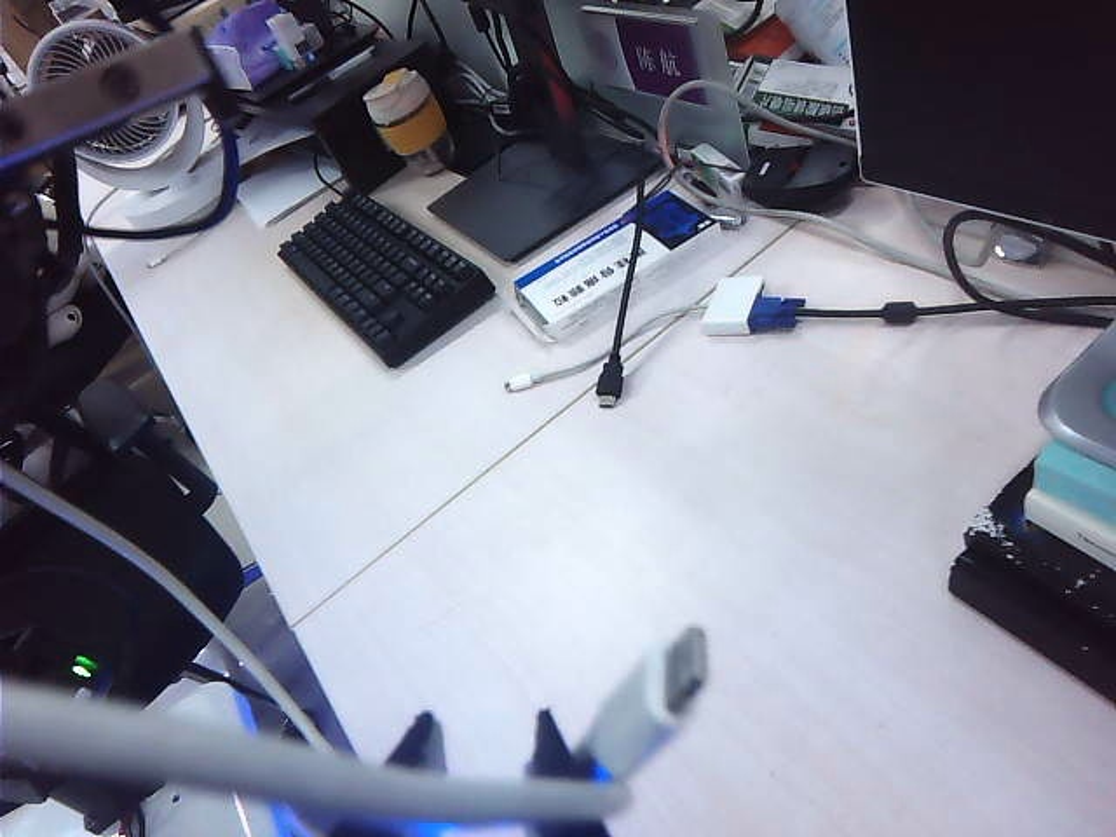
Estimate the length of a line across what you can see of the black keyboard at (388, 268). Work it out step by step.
Real size ≈ 13.2 cm
Edge pixels: (340, 317), (423, 234)
Apparent size = sqrt((423 - 340)^2 + (317 - 234)^2) = 117 px
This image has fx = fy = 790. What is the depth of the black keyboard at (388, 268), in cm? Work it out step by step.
Depth = focal length * real size / apparent size = 790 * 13.2 / 117 = 89.1 cm
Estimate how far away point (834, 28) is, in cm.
75.0
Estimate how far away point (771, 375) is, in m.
0.609
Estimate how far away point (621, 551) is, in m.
0.545
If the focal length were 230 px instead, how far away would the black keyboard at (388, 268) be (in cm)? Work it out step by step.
Depth = focal length * real size / apparent size = 230 * 13.2 / 117 = 25.9 cm
